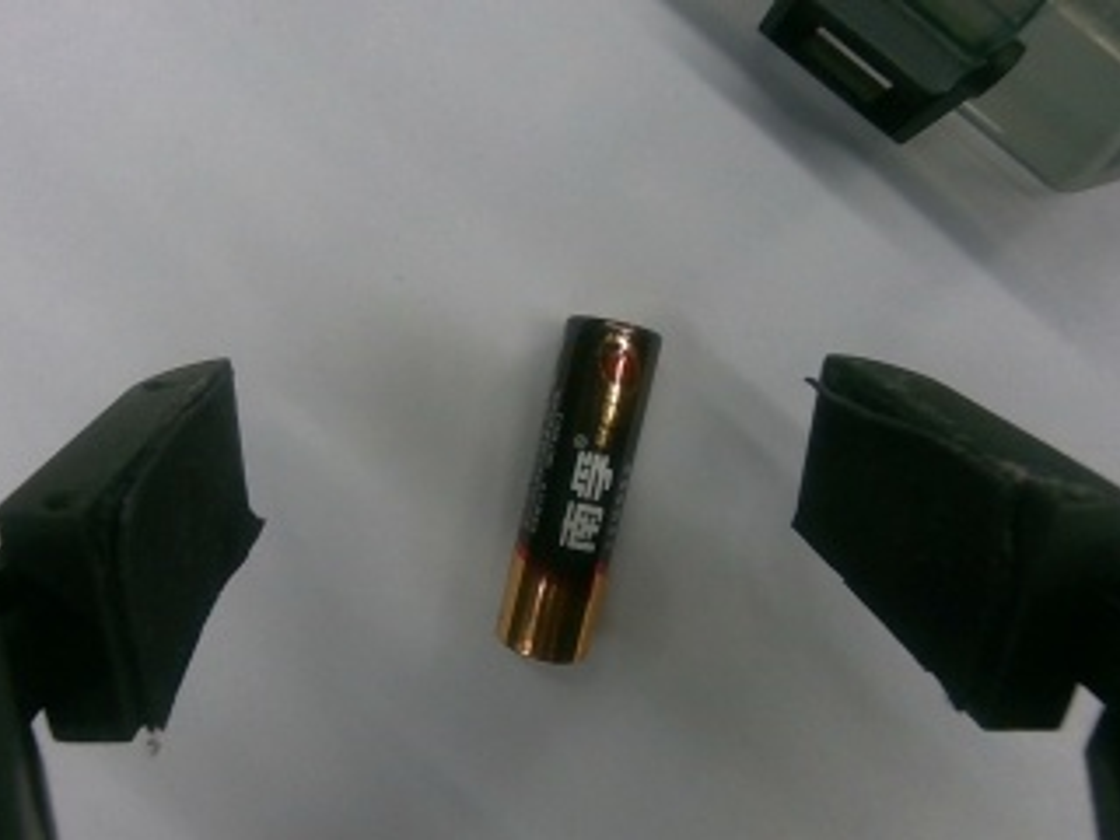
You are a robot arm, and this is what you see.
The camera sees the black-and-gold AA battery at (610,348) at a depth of 4.1in.
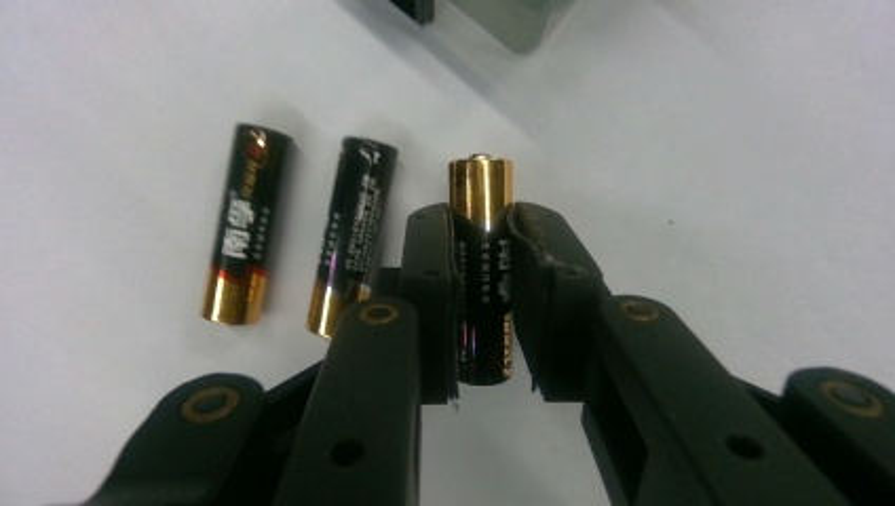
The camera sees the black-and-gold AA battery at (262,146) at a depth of 4.3in.
